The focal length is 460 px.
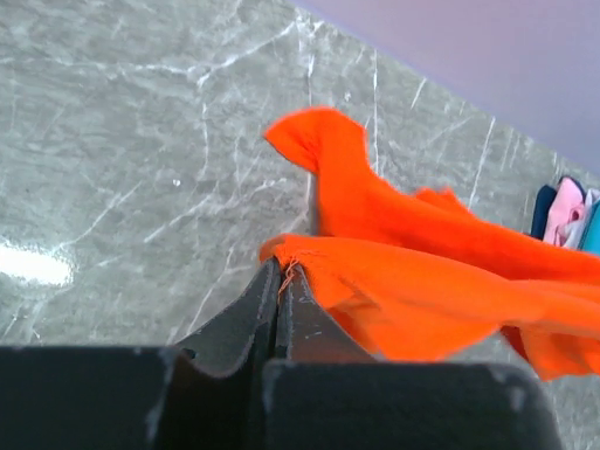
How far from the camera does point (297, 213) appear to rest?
0.514m

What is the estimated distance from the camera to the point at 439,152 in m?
0.645

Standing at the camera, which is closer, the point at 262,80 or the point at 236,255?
the point at 236,255

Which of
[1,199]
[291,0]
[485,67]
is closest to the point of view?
[1,199]

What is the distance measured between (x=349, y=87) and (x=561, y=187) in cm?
37.7

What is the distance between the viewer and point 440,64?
63.5 cm

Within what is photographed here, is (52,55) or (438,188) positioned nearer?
(52,55)

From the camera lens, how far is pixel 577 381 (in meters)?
0.708

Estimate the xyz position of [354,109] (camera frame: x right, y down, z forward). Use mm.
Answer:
(70, -148, 582)

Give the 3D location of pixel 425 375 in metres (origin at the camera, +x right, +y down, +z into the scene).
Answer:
(0.009, 0.011, 0.033)

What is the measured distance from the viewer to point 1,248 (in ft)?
1.219

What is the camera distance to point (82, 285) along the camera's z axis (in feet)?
1.297

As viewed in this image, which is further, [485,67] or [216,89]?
[485,67]

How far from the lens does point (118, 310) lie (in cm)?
40.7

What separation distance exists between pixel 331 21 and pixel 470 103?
261 millimetres

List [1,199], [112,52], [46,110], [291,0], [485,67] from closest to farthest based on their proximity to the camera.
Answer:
1. [1,199]
2. [46,110]
3. [112,52]
4. [291,0]
5. [485,67]

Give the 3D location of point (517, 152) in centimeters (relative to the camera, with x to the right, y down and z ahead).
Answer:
(35.4, -11.8, 73.7)

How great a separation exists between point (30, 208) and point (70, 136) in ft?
0.243

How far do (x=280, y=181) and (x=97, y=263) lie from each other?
206 millimetres

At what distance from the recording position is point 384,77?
2.028ft

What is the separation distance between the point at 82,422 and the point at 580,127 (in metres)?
0.842

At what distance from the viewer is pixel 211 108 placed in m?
0.484

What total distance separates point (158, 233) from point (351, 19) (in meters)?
0.368
